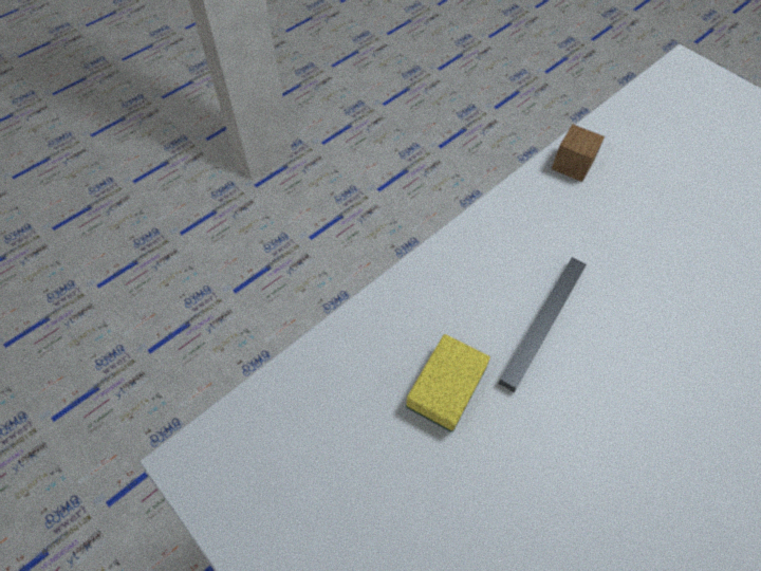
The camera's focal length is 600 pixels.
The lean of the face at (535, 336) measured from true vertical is 90 degrees.
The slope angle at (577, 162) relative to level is 90 degrees.
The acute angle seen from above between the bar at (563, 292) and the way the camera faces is 33 degrees.
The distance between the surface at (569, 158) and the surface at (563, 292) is 9 inches.
